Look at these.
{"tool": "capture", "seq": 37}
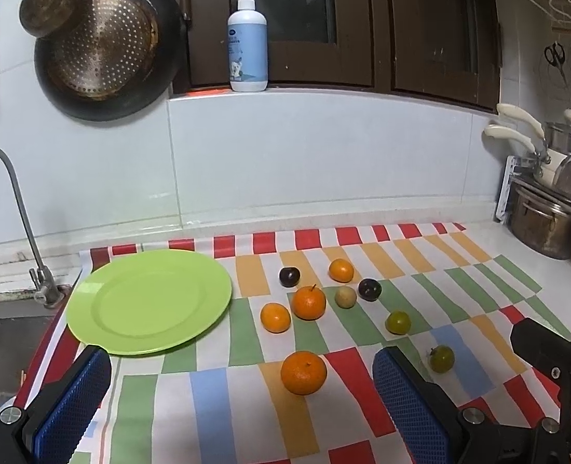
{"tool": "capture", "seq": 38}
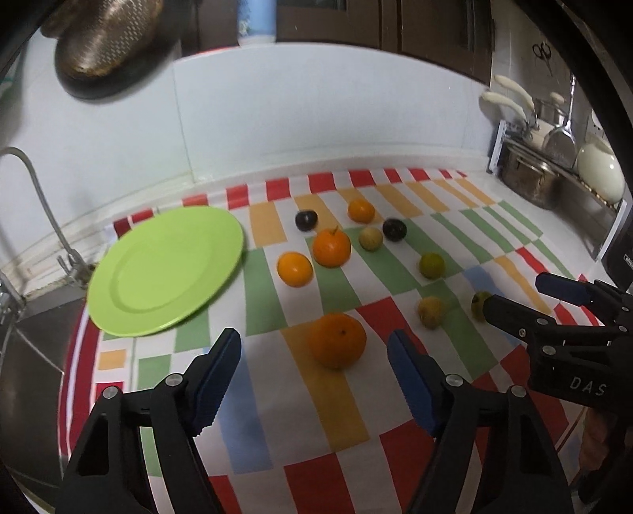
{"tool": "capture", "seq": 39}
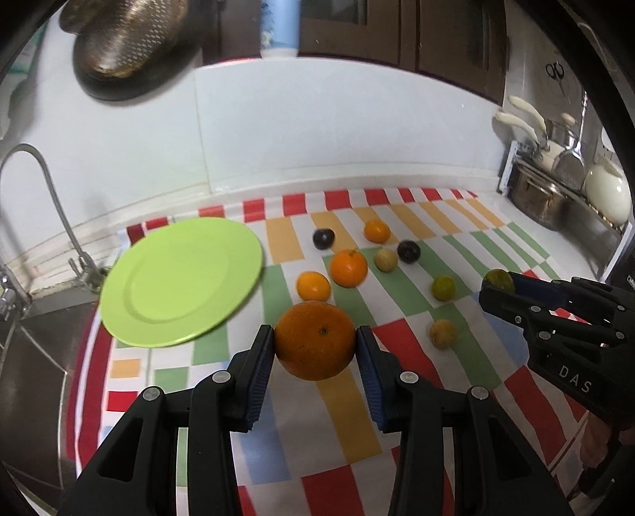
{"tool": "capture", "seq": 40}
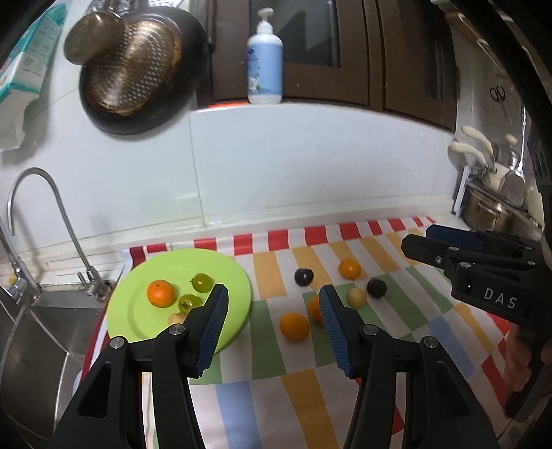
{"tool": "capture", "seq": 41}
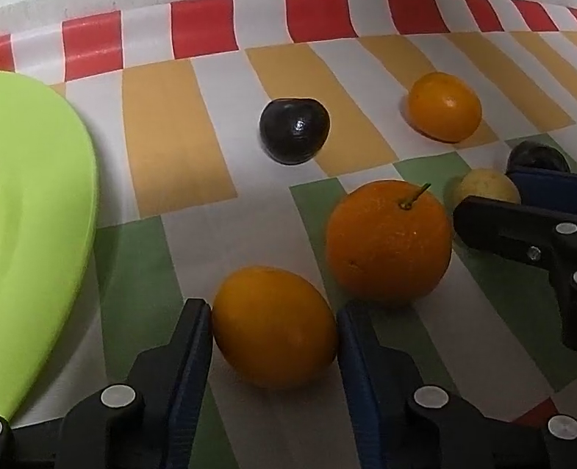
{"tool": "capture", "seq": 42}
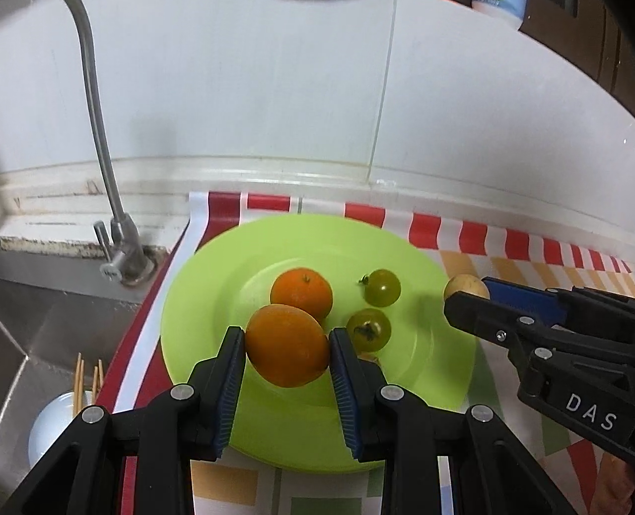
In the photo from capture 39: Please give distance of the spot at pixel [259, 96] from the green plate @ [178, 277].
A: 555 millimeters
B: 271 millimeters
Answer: B: 271 millimeters
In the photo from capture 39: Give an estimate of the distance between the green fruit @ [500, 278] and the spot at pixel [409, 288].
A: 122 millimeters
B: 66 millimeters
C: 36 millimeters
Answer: A: 122 millimeters
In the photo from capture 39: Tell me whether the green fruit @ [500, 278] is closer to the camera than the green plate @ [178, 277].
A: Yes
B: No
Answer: A: Yes
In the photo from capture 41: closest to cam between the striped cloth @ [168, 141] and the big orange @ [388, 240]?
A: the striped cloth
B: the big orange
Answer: B: the big orange
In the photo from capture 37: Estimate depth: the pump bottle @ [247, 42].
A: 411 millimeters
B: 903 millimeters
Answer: A: 411 millimeters
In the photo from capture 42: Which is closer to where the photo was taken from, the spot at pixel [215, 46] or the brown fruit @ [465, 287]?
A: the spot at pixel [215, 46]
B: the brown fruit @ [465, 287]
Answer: B: the brown fruit @ [465, 287]
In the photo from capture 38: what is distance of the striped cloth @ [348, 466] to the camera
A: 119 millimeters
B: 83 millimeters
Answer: A: 119 millimeters
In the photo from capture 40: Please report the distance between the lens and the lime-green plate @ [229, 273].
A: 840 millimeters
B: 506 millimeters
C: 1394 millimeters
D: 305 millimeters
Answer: D: 305 millimeters
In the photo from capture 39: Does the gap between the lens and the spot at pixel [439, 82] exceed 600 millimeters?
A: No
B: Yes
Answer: A: No
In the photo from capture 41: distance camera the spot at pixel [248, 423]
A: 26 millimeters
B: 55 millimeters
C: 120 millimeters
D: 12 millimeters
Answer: C: 120 millimeters
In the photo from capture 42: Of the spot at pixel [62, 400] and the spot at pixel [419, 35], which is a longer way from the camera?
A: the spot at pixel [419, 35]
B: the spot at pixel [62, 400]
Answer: A: the spot at pixel [419, 35]
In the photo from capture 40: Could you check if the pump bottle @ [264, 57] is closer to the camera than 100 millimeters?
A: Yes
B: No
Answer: B: No
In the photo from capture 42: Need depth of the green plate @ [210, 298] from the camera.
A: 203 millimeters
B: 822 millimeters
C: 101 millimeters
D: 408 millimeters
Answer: A: 203 millimeters
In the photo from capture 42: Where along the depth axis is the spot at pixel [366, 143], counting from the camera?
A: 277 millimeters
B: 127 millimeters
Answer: A: 277 millimeters
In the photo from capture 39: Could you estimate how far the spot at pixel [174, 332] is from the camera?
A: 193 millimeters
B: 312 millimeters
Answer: A: 193 millimeters
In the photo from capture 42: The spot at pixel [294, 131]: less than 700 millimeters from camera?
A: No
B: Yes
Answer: B: Yes
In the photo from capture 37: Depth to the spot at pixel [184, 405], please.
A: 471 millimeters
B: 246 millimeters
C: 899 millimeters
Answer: B: 246 millimeters
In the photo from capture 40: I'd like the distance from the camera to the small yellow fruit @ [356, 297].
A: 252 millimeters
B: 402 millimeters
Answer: A: 252 millimeters
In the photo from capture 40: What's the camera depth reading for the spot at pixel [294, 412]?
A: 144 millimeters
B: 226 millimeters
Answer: A: 144 millimeters
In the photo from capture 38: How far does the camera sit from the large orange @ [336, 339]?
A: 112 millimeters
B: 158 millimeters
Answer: B: 158 millimeters
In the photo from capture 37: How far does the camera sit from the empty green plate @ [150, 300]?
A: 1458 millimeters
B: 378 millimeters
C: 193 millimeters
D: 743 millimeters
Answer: B: 378 millimeters
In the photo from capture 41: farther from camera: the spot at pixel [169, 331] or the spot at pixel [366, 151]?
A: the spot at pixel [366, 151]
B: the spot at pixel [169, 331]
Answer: A: the spot at pixel [366, 151]
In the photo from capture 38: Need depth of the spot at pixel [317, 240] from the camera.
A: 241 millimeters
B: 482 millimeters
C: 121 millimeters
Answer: A: 241 millimeters
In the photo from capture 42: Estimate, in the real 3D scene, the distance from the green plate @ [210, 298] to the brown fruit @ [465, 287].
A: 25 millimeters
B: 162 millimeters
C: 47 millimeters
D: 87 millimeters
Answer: B: 162 millimeters
